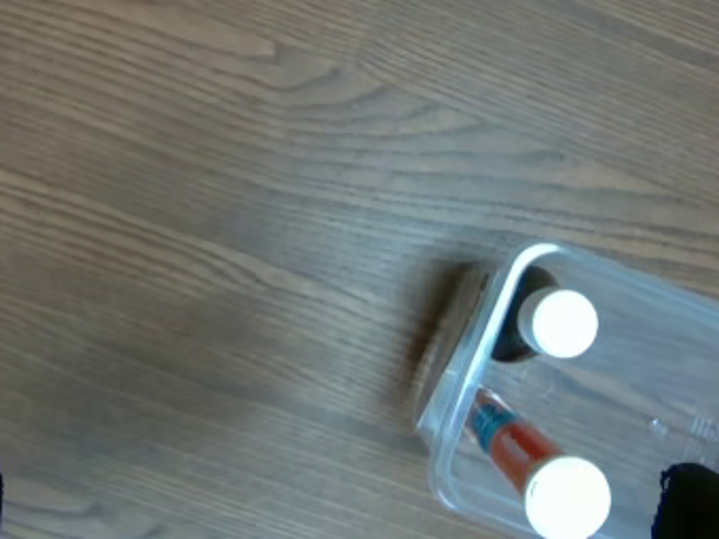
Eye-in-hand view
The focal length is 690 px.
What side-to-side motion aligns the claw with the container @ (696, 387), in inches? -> right 9.0
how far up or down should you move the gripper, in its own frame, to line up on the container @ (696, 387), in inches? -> down 7.6
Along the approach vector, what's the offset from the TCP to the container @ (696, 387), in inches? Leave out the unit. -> 10.7
